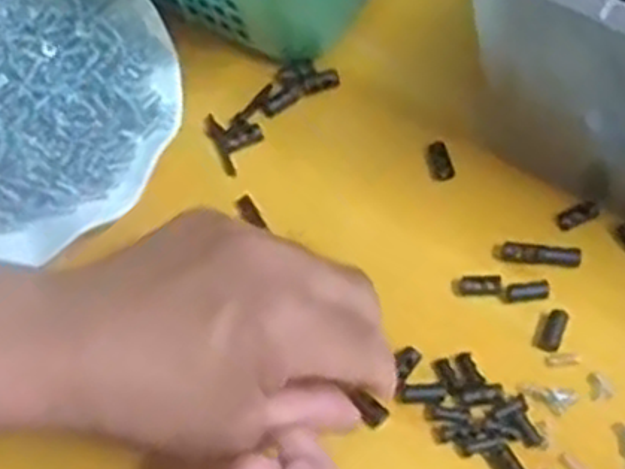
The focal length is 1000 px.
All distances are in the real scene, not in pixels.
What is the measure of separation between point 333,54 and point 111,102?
0.370ft

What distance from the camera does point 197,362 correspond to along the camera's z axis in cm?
33.7

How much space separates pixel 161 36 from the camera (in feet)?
1.663

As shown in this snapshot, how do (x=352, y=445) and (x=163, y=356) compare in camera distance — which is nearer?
(x=163, y=356)

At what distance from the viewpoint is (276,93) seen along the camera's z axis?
51.2cm

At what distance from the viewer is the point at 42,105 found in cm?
48.5

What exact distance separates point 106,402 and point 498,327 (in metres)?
0.186

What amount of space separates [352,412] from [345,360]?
0.047 metres

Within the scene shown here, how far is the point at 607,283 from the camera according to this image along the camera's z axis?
1.474ft

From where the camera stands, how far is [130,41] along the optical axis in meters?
0.505

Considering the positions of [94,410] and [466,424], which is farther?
[466,424]

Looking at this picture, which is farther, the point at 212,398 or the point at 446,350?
the point at 446,350

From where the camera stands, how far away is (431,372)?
431mm

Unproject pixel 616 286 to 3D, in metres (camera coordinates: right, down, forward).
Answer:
(0.139, 0.023, 0.449)

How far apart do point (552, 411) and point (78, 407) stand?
201mm

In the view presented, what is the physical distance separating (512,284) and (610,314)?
4.6 centimetres

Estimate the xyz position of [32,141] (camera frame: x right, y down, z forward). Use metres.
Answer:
(-0.126, -0.041, 0.475)

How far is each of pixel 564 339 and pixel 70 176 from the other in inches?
9.22

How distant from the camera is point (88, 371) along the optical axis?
1.101 feet

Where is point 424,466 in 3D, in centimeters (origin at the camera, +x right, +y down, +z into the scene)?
(4.7, 9.8, 41.4)

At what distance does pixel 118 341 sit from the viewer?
0.336m
